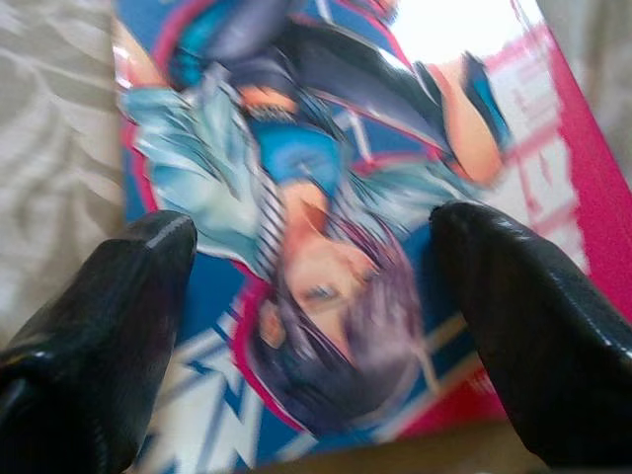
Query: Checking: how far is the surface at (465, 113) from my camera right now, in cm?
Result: 11.3 cm
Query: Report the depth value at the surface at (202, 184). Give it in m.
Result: 0.112 m
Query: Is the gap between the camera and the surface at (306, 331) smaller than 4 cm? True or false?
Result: False
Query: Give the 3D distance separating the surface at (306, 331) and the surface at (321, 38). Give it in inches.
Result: 3.4 in
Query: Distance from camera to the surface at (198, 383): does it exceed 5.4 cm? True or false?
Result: True
